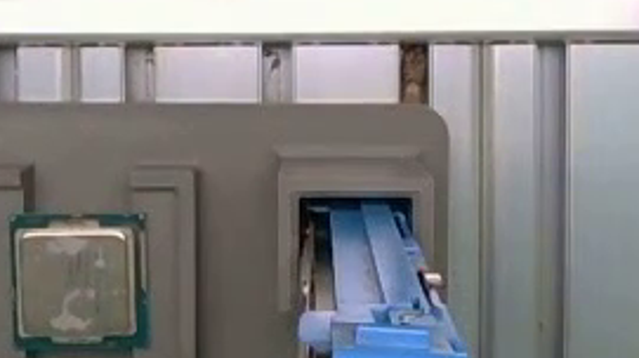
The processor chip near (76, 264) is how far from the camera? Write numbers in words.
Ten inches
